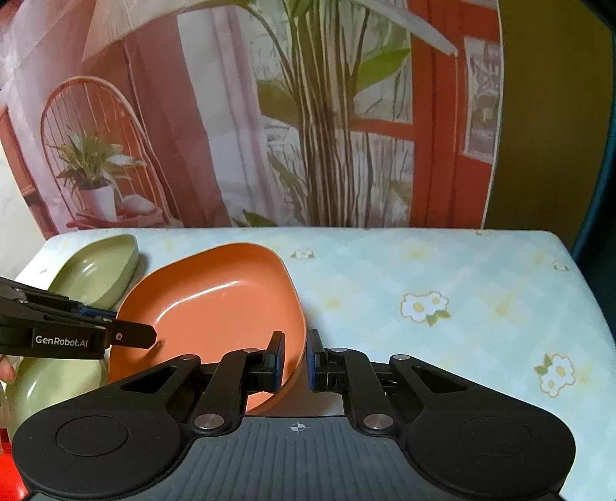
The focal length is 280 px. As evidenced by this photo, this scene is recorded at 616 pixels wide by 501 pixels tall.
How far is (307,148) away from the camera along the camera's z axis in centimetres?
34.1

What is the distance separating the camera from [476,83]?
8.57 inches

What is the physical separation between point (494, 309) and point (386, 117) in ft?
0.764

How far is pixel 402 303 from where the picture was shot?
0.237m

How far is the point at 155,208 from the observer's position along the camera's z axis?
49.8 cm

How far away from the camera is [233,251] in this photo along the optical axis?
20.8 centimetres

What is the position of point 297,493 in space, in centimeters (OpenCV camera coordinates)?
(0.0, 3.7, 3.8)

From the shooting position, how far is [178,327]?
0.195m

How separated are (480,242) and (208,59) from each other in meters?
0.404

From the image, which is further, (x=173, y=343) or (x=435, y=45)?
(x=435, y=45)

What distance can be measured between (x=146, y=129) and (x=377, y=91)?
1.149ft

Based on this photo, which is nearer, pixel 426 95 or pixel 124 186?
pixel 426 95

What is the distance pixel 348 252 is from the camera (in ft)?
1.000

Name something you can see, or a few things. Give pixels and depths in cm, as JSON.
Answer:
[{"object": "printed backdrop", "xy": [308, 116], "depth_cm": 31.3}]

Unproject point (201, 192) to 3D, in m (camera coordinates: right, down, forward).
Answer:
(-0.154, -0.126, 0.446)

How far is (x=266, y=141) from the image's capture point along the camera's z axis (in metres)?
0.353

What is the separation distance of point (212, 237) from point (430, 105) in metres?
0.317

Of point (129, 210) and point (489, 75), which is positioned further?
point (129, 210)
